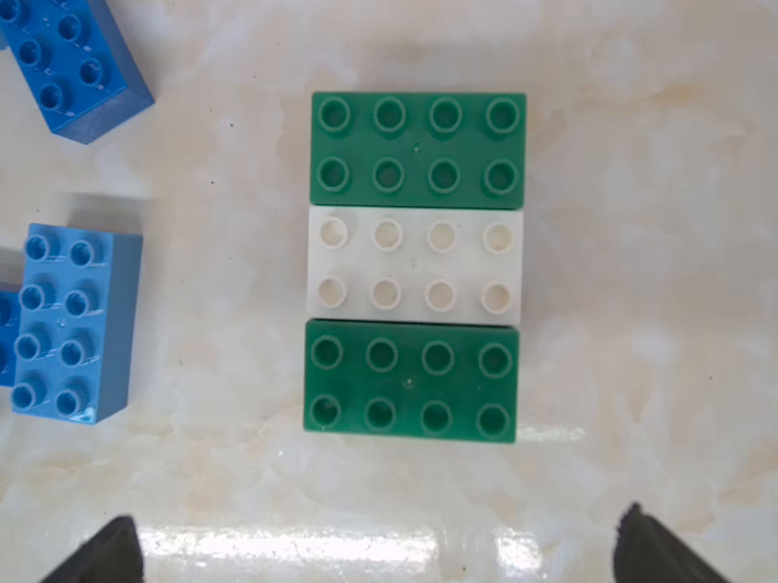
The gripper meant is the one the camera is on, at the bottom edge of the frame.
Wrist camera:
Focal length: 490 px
Within 4 cm, is the end effector aimed at the green lego brick at column 399, row 150?
no
Am I, at my fingertips, closer than 26 cm to the dark blue brick at column 62, row 34?
yes
How far forward must the end effector still travel before its fingertips draw level with the green lego brick at column 399, row 150?
Counting only the direction the gripper points, the green lego brick at column 399, row 150 is ahead of the jaw tips by 8.3 cm.
